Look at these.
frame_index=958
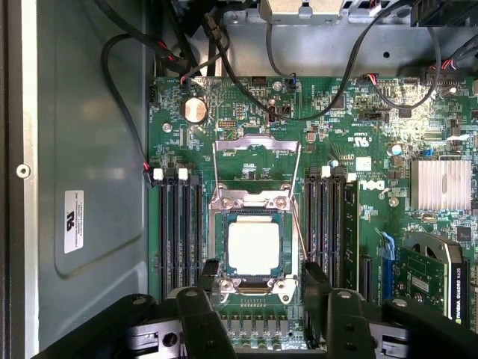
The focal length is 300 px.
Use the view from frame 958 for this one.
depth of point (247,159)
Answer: 252 mm from the camera.
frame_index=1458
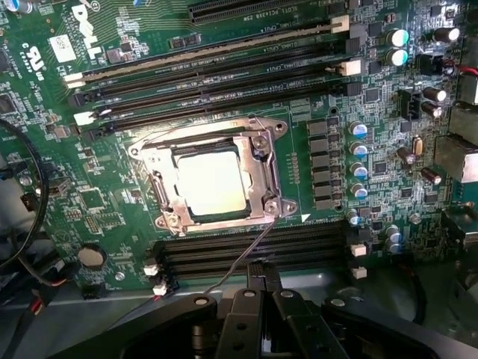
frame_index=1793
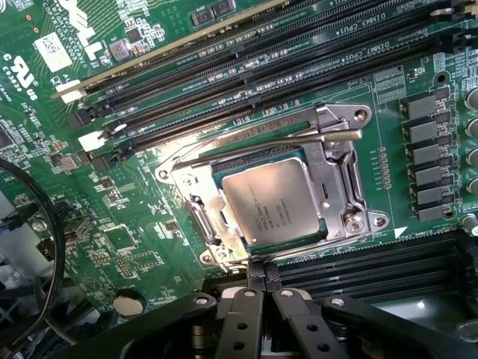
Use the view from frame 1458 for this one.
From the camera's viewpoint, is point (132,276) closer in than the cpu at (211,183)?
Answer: No
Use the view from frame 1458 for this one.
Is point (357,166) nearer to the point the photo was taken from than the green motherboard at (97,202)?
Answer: Yes
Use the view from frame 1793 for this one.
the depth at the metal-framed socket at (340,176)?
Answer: 132 mm from the camera.
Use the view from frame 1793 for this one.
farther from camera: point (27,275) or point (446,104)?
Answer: point (27,275)
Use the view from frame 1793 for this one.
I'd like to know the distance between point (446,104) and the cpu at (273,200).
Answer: Roughly 82 mm.
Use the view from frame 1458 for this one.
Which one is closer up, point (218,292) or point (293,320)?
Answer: Point (293,320) is nearer.
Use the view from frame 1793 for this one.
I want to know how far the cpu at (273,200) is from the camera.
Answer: I'd estimate 138 mm.
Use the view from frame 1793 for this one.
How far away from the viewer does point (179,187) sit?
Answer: Point (179,187) sits about 144 mm away.
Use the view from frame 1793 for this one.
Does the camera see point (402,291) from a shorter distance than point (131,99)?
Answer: No
